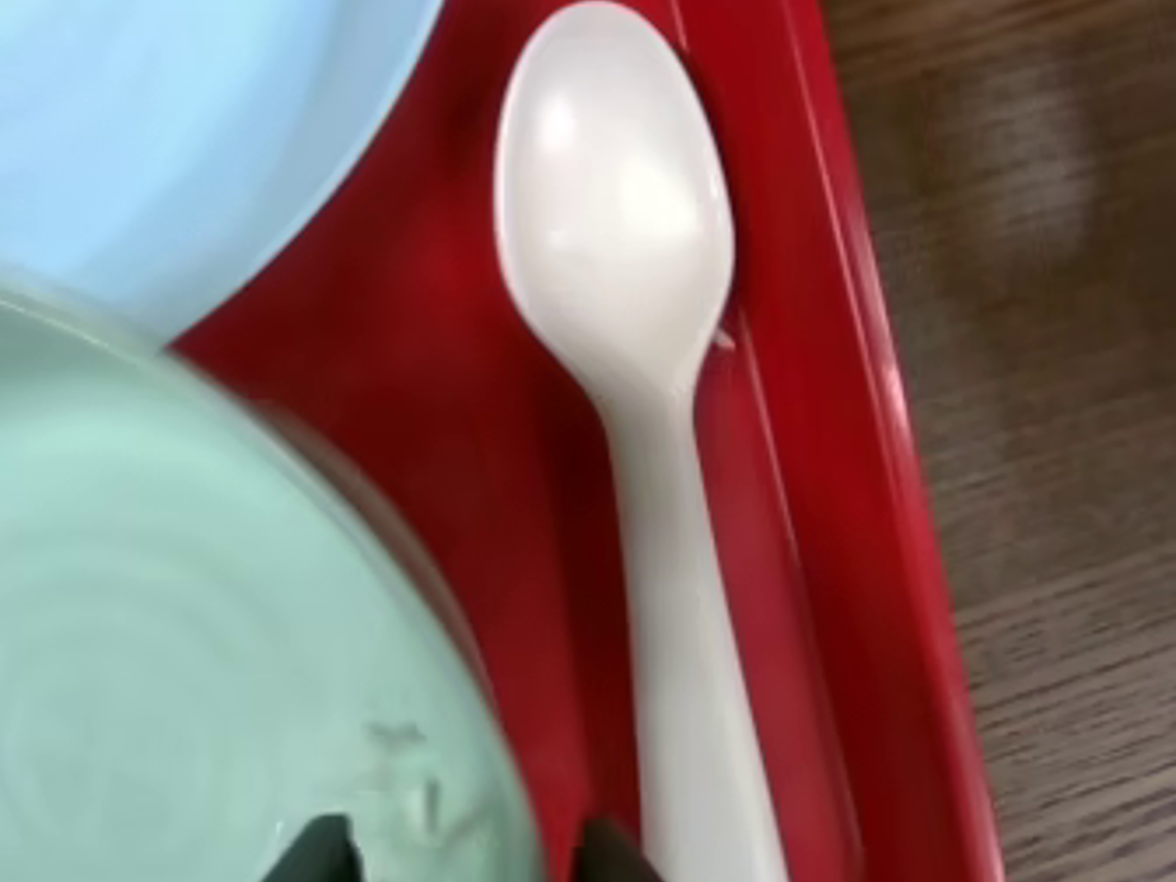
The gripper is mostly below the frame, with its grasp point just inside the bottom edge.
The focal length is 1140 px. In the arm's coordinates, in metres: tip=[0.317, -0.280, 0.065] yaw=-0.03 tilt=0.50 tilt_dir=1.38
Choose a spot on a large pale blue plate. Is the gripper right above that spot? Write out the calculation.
Large pale blue plate: pixel (33, 54)
Where the gripper would land: (426, 722)
Error right in the picture ~ -0.056 m
Error up in the picture ~ 0.093 m
Picture right, in the arm's axes = (cos(yaw), sin(yaw)) = (cos(-0.03), sin(-0.03)) = (1.000, -0.030)
Picture up, in the arm's axes = (-sin(yaw), cos(yaw)) = (0.030, 1.000)
Move = error right * picture right + error up * picture up = -0.056 * (1.000, -0.030) + 0.093 * (0.030, 1.000) = (-0.053, 0.095) m
Goal = tip + move = (0.317, -0.280) + (-0.053, 0.095) = (0.264, -0.185) m
Length of the move = sqrt((-0.053)**2 + 0.095**2) = 0.109 m
Lined up (within 0.02 m)? 0.109 >= 0.02, so no
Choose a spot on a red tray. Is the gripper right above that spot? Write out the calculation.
Red tray: pixel (376, 341)
Where the gripper would land: (426, 722)
Error right in the picture ~ -0.008 m
Error up in the picture ~ 0.055 m
Picture right, in the arm's axes = (cos(yaw), sin(yaw)) = (cos(-0.03), sin(-0.03)) = (1.000, -0.030)
Picture up, in the arm's axes = (-sin(yaw), cos(yaw)) = (0.030, 1.000)
Move = error right * picture right + error up * picture up = -0.008 * (1.000, -0.030) + 0.055 * (0.030, 1.000) = (-0.006, 0.055) m
Goal = tip + move = (0.317, -0.280) + (-0.006, 0.055) = (0.311, -0.225) m
Length of the move = sqrt((-0.006)**2 + 0.055**2) = 0.055 m
Lined up (within 0.02 m)? 0.055 >= 0.02, so no
